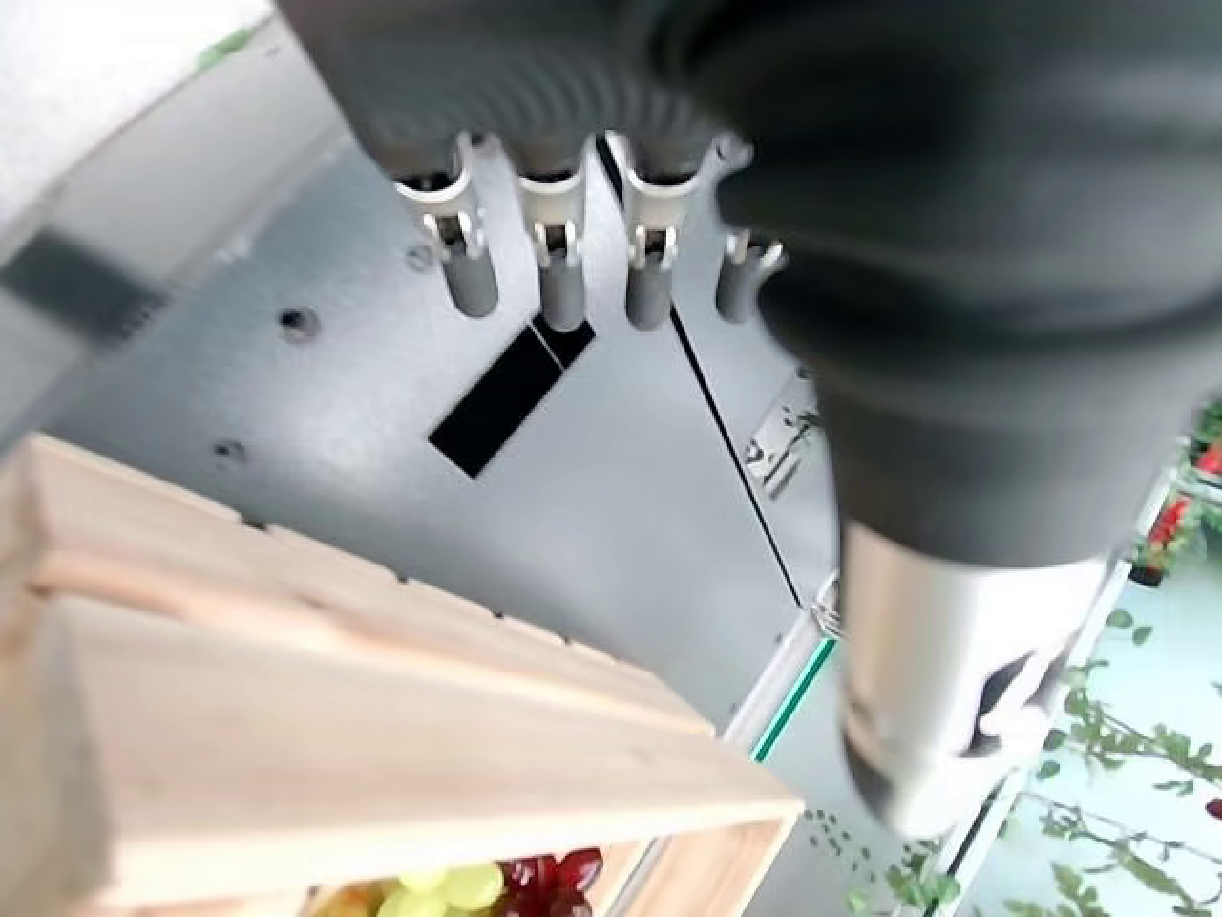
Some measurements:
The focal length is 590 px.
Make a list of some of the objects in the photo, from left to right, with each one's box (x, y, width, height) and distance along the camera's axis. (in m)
1. wooden crate: [0, 437, 802, 480], 0.095 m
2. green grape: [397, 869, 50, 25], 0.248 m
3. red grape: [500, 854, 58, 44], 0.267 m
4. red grape: [556, 848, 47, 44], 0.268 m

